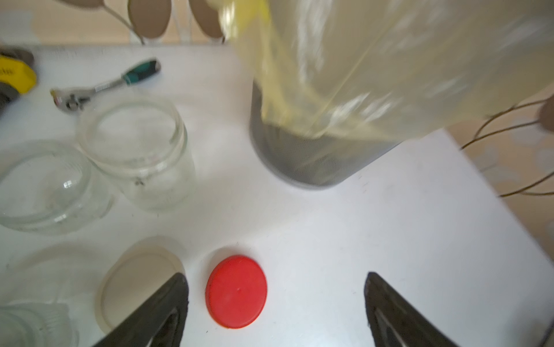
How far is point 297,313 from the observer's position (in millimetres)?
240

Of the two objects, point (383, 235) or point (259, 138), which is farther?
point (383, 235)

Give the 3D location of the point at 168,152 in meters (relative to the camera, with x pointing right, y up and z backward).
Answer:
(-0.095, 0.017, -0.170)

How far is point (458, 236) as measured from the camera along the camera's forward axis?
1.176 feet

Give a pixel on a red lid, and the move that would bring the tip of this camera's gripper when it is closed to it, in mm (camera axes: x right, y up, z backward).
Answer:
(235,291), offset (-46, -73, -122)

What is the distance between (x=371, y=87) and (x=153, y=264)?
10.61 inches

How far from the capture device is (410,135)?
5.54 inches

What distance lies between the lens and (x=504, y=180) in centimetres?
47.5

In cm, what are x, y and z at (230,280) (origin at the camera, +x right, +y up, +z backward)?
(-5.2, -11.4, -22.0)

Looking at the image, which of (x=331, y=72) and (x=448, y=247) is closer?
(x=331, y=72)

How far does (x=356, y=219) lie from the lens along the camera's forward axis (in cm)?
31.8

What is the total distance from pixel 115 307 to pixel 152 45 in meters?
0.413

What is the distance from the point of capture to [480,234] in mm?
376

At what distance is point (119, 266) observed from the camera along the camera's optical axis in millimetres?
217

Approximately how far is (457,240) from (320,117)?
402 mm

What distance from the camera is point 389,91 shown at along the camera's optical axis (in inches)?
4.69

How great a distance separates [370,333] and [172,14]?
59.1 cm

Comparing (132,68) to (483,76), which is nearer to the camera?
(483,76)
